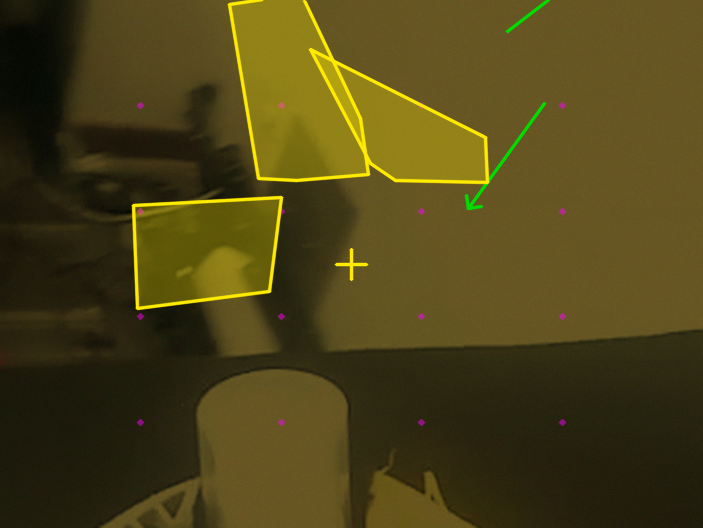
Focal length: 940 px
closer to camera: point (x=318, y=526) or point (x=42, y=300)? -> point (x=318, y=526)
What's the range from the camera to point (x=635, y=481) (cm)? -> 64.8
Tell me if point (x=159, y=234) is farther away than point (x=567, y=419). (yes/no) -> Yes.
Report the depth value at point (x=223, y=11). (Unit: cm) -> 165.1
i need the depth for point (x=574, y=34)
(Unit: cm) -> 96.4
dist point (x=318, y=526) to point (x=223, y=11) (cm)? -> 161.3
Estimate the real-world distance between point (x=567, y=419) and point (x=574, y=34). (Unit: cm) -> 44.9
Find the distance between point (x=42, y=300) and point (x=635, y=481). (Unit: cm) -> 123.4
